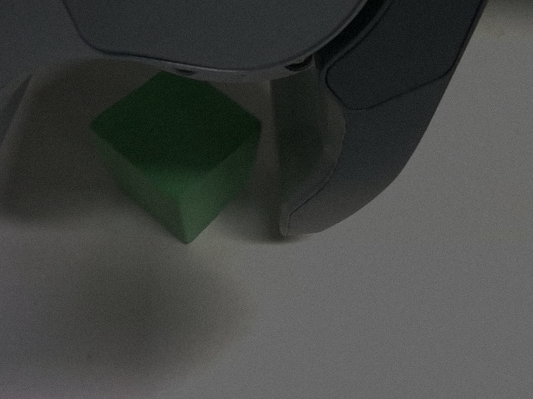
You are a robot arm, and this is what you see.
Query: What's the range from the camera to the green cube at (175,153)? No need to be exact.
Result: 0.11 m.
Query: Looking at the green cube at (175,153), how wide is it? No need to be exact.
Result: 0.05 m.
